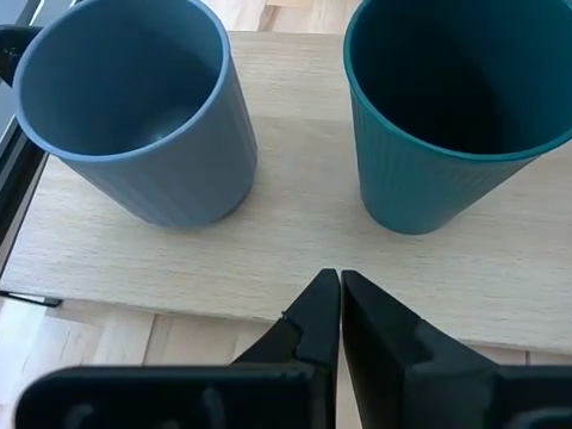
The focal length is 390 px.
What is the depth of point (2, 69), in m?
0.320
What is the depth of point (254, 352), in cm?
6.2
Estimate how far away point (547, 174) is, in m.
0.224
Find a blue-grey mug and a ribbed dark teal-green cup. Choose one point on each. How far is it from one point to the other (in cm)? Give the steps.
Blue-grey mug: pixel (122, 75), depth ≈ 19.2 cm
Ribbed dark teal-green cup: pixel (476, 73), depth ≈ 16.9 cm
Offset across the image ≈ 16.7 cm
Depth offset = 19.2 − 16.9 = 2.3 cm
Straight-line distance = √(offset across the image² + depth offset²) = √(16.7² + 2.3²) = 16.9 cm
